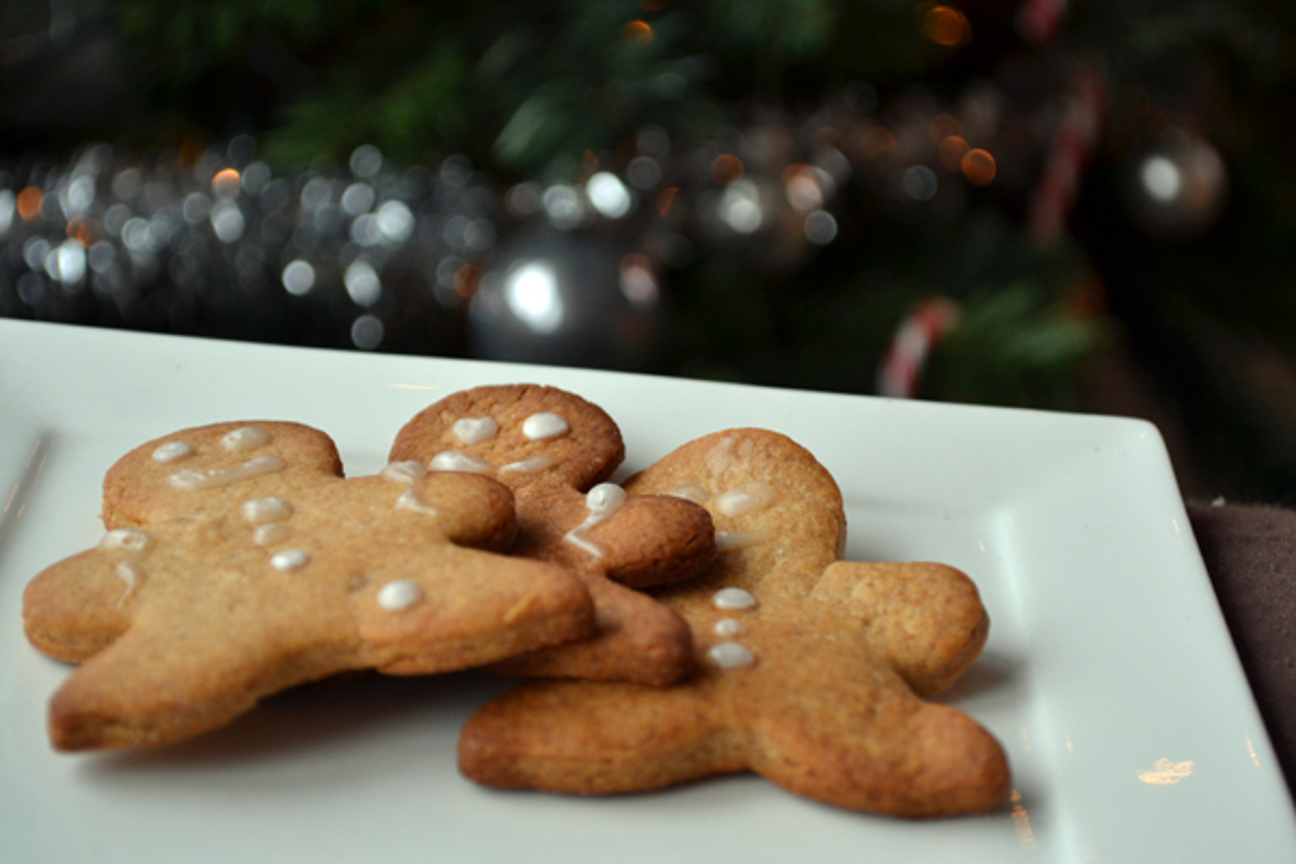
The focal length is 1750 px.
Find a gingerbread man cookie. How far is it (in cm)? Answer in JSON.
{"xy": [279, 582], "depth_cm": 28.9}
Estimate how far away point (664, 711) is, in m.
0.28
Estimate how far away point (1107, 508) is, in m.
0.35
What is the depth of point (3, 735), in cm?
28.5
